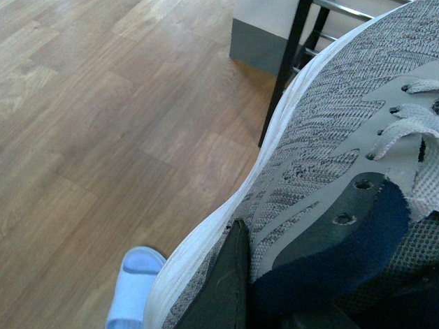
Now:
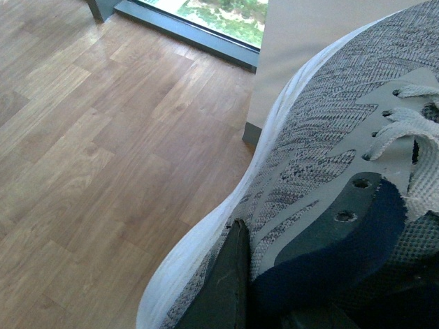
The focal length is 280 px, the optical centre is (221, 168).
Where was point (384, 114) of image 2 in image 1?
moved
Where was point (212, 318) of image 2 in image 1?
on the gripper
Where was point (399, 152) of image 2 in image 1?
moved
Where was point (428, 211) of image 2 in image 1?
on the gripper
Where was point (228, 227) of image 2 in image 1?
on the gripper
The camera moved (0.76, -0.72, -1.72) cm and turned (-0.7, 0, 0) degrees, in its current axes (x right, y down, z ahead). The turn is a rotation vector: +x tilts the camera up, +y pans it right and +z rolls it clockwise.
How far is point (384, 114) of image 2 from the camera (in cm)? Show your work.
Match in image 1: it moved, so can't triangulate
Depth: about 9.4 cm
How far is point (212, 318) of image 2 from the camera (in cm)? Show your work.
Match in image 1: it moves with the camera, so can't triangulate
Depth: about 5.8 cm
